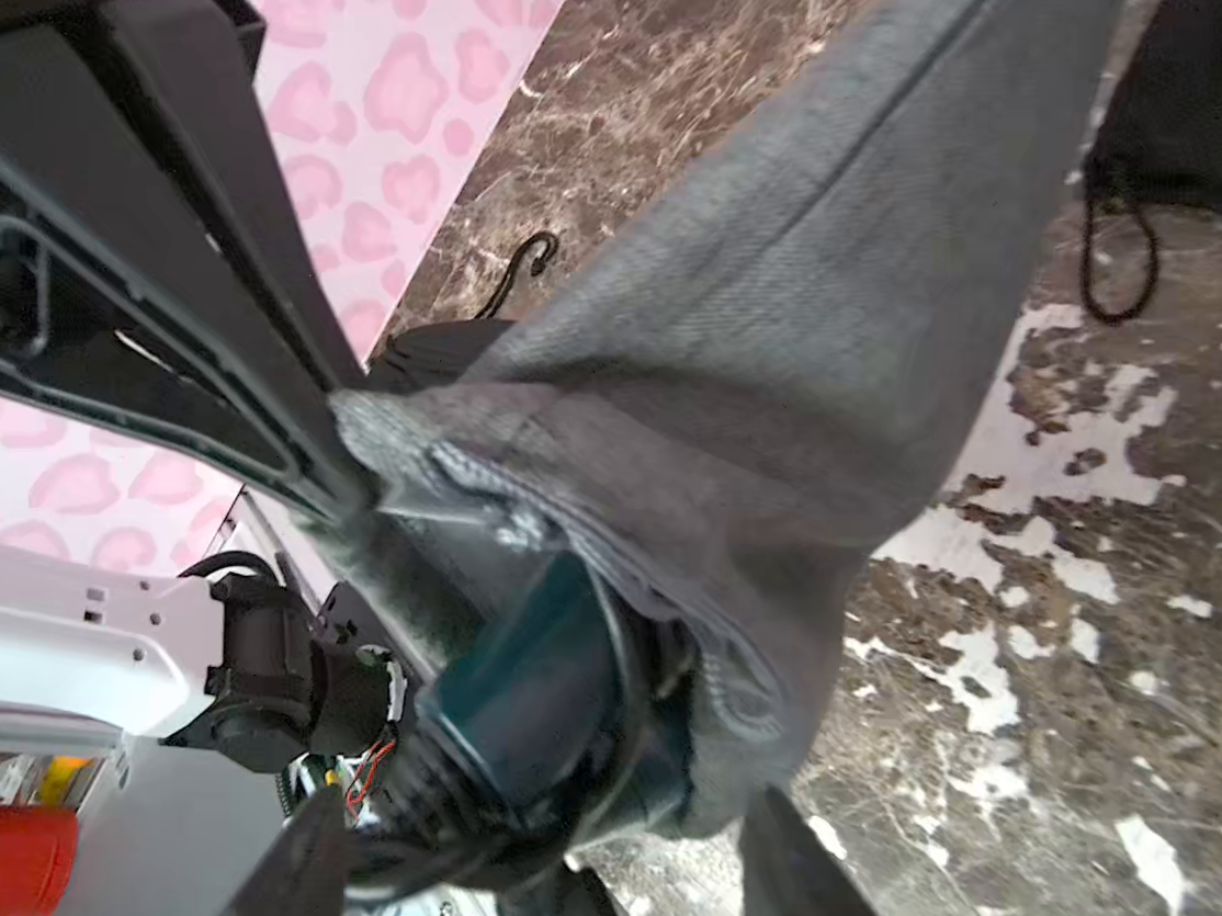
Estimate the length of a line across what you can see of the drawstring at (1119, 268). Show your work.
Physical span: about 6.0 cm
Edges: (1117, 324), (1123, 188)
Span in pixels = sqrt((1123 - 1117)^2 + (324 - 188)^2) = 136 px
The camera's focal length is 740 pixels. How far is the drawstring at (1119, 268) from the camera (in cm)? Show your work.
Depth = focal length * physical span / span in pixels = 740 * 6.0 / 136 = 32.6 cm
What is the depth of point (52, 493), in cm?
63.7
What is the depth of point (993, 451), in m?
0.324
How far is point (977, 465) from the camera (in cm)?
32.6
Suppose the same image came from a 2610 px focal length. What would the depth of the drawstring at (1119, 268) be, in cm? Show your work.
Depth = focal length * physical span / span in pixels = 2610 * 6.0 / 136 = 115.1 cm
